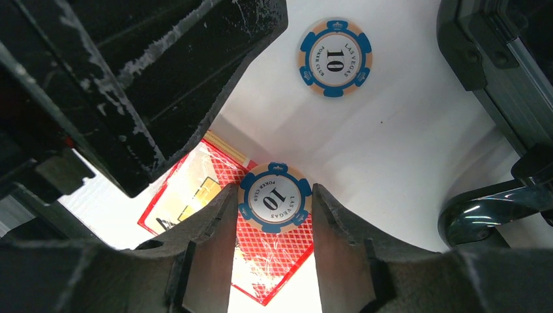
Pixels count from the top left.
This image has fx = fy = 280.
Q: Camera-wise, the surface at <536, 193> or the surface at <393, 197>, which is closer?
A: The surface at <536, 193>.
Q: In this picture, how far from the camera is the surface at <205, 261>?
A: 7.1 centimetres.
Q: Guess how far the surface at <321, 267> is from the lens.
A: 10.3 centimetres.
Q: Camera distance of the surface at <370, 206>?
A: 17.3 centimetres.
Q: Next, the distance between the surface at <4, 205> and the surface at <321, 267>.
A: 22.3 centimetres.
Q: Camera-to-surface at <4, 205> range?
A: 19.2 centimetres.
